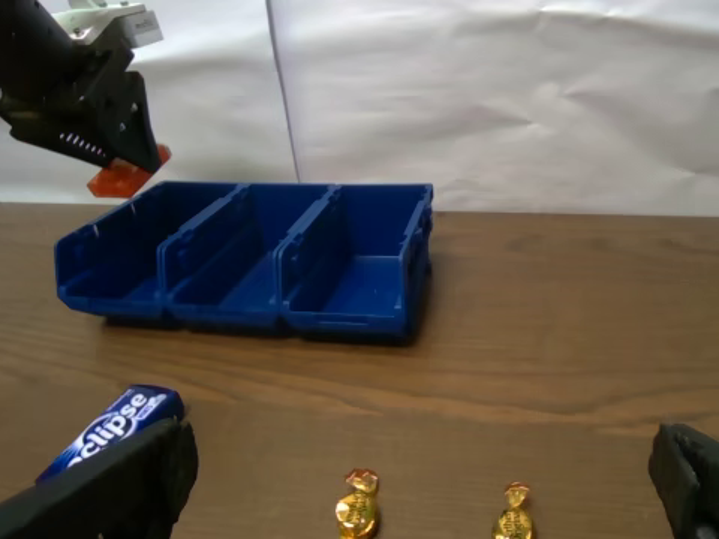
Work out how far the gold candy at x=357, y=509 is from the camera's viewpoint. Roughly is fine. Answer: 260 millimeters
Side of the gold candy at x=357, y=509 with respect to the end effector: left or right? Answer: left
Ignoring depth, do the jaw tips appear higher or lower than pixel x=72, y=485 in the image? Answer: higher
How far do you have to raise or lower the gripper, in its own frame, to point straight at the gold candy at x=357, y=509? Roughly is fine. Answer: down: 159 millimeters
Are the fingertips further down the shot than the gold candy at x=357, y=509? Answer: no
